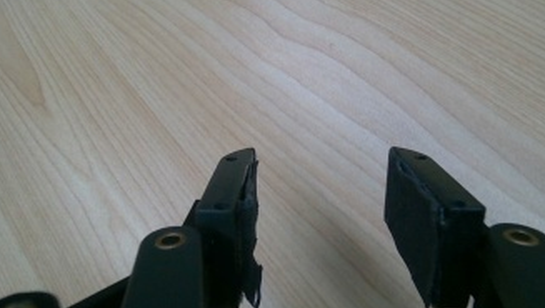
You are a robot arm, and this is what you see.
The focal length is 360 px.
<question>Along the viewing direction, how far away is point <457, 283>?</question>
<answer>7 centimetres</answer>
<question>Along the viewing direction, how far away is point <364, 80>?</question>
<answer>16 centimetres</answer>
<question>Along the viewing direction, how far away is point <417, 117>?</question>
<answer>15 centimetres</answer>
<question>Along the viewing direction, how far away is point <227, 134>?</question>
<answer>16 centimetres</answer>
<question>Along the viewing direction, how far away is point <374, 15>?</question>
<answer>17 centimetres</answer>
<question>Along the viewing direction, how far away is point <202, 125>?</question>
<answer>16 centimetres</answer>
